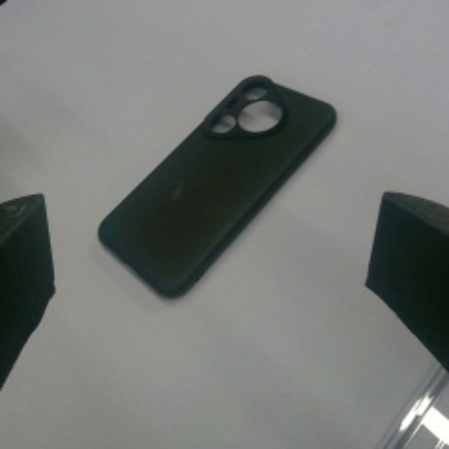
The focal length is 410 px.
What's the depth of the black phone case at pixel (217, 184) in this frame? (Unit: cm)
25.4 centimetres
So how long's the black phone case at pixel (217, 184)? (Unit: cm)
16.0 centimetres
